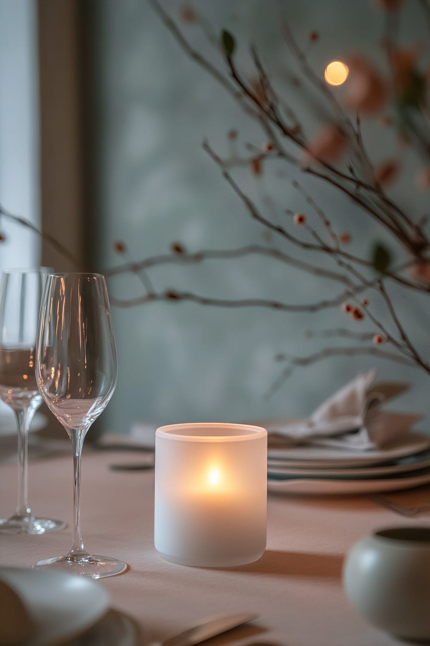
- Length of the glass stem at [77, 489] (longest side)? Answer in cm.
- Approx. 8.8 cm
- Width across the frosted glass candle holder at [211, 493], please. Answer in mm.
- Approx. 79 mm
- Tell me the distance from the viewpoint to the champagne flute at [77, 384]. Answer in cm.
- Approx. 74.5 cm
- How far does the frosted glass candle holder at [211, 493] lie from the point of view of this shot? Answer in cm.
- Approx. 74.8 cm
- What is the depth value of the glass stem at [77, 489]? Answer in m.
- Approx. 0.755 m
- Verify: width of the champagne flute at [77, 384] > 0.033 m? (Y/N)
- Y
